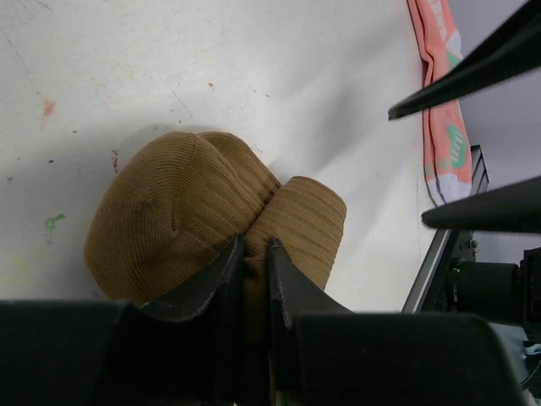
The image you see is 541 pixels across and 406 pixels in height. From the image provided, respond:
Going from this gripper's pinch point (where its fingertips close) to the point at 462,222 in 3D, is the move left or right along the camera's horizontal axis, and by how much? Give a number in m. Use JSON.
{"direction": "right", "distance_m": 0.086}

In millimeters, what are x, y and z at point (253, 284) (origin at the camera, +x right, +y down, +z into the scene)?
(-6, 31, 129)

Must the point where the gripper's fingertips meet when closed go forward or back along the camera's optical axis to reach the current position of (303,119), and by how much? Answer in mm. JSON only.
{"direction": "forward", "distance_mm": 64}

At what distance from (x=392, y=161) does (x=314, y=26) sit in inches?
5.52

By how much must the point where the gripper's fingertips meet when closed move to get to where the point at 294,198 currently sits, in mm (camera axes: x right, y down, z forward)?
(18, -21, 9)

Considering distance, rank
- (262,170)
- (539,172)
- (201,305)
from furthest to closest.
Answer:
(539,172)
(262,170)
(201,305)

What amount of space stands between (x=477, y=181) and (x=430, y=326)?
1.907 feet

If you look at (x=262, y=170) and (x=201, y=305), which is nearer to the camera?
(x=201, y=305)

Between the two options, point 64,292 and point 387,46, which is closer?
point 64,292

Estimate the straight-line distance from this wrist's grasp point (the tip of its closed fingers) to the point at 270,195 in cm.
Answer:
3.0

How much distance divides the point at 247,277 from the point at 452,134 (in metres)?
0.337

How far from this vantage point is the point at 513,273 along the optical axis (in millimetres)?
321

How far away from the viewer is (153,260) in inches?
4.70

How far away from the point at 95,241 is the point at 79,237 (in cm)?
1.2

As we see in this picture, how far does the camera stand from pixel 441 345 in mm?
31

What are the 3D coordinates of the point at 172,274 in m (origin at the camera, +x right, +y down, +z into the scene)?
(-0.037, 0.026, 0.125)

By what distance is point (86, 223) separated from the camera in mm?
118

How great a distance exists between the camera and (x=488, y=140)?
0.532m

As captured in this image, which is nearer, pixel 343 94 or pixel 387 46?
pixel 343 94

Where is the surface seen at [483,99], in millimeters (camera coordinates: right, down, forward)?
(329, -162, 502)

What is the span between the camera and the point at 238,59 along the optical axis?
0.577 feet

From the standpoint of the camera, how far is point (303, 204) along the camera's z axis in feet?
0.514

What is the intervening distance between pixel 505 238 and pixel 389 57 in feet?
1.554

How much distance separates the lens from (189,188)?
0.131 meters

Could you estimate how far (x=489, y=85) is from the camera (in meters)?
0.112

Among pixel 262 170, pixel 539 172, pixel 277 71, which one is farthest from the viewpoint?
pixel 539 172

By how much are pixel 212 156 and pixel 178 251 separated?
0.040 metres
